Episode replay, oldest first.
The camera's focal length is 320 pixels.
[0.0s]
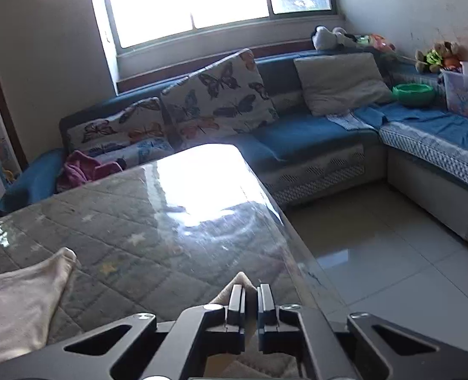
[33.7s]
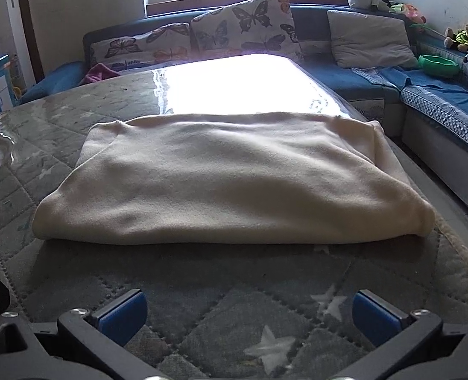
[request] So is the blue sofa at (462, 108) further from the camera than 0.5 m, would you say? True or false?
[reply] True
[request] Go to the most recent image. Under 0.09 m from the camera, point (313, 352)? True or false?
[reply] False
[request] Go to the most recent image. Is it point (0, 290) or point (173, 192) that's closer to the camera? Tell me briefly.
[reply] The closer one is point (0, 290).
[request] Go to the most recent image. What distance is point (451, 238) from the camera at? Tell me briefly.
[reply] Point (451, 238) sits about 0.195 m away.
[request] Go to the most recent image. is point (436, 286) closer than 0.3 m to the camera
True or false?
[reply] True
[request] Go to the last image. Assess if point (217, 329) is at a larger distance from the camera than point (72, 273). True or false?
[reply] False
